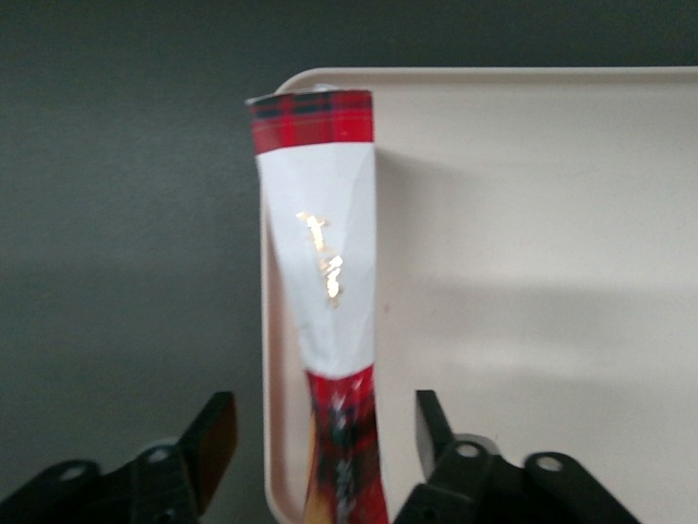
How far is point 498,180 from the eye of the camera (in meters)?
0.239

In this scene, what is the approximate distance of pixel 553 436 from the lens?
0.249 metres

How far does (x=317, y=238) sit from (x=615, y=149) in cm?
19.9

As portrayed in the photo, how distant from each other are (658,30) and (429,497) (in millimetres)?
275

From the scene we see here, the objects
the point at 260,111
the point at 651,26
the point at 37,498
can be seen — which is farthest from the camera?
the point at 651,26

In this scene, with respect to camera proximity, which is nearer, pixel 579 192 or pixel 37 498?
pixel 37 498

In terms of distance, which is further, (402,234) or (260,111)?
(402,234)

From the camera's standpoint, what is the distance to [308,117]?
0.432ft

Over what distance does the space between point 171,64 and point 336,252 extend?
183 mm

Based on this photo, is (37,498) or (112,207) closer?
(37,498)

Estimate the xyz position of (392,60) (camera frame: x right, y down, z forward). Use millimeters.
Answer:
(22, -116, 236)

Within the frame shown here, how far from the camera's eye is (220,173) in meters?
0.243

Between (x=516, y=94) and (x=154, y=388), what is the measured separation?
0.272 meters

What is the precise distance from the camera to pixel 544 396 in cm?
24.7

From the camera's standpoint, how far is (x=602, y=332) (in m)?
0.244

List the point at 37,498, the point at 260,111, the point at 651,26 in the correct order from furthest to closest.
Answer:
the point at 651,26 > the point at 260,111 > the point at 37,498

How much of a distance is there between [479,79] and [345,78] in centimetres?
7.5

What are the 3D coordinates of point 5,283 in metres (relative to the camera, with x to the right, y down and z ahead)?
(-0.206, 0.009, 0.250)

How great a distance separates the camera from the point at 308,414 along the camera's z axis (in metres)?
0.251

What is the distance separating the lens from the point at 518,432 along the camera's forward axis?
249 millimetres

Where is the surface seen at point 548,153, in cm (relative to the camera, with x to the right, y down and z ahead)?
(11.1, -6.5, 23.8)

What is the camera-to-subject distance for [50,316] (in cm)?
25.1

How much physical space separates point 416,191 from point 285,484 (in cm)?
19.0
